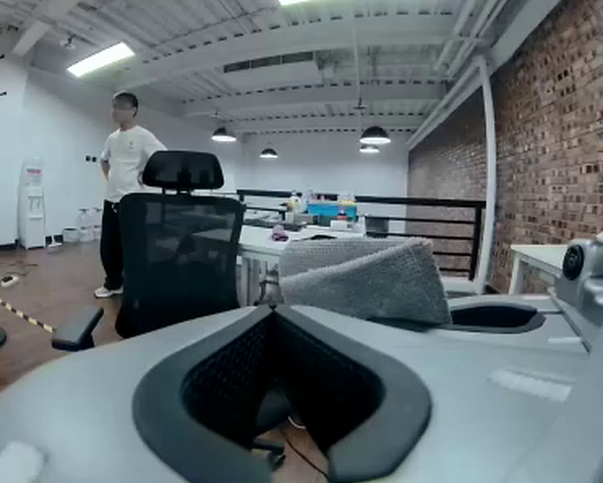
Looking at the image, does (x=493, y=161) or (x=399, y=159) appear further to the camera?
(x=399, y=159)

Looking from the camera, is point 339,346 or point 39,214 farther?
point 39,214

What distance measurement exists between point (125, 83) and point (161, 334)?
4769mm

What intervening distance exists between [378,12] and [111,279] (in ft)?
12.463

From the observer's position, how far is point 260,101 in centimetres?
424.8

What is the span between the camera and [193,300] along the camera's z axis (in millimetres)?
891

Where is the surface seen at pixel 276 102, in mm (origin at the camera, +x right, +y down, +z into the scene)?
(-440, -2668, 4208)

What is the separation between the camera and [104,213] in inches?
61.26

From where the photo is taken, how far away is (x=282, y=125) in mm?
4957

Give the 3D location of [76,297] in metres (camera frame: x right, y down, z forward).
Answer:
(-1.840, 0.572, 1.585)

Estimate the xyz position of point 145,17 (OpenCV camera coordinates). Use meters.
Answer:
(-1.728, -2.482, 1.666)

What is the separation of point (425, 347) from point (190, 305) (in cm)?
95.0

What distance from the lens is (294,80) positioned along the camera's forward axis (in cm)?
309.8

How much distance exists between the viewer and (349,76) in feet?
10.590

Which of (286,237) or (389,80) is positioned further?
(389,80)

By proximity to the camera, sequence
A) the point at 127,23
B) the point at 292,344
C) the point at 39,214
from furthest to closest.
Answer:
the point at 39,214 → the point at 127,23 → the point at 292,344

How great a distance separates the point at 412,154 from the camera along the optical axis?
5378mm

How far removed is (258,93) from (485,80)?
3851mm

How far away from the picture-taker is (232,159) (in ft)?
17.399

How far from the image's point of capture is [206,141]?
16.501 feet

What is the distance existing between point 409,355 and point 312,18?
10.603 ft

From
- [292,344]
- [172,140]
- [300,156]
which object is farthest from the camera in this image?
[300,156]

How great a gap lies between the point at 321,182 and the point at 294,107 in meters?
1.772
